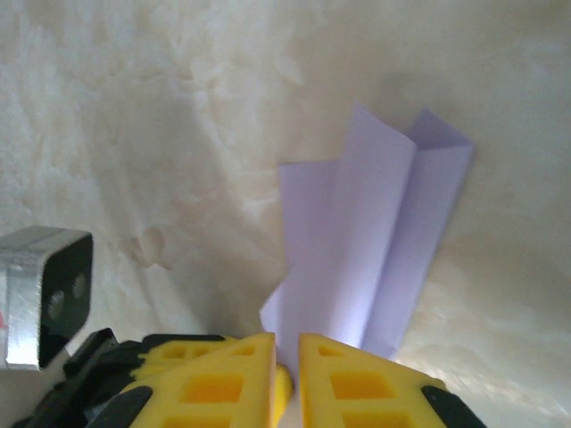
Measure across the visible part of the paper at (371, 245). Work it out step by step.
Physical span ~ 6.3 cm
Edges: (283, 212), (428, 267)
Span in the image = sqrt((428 - 283)**2 + (267 - 212)**2) = 155 px
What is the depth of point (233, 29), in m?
0.160
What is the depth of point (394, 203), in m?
0.119
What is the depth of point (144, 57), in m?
0.204
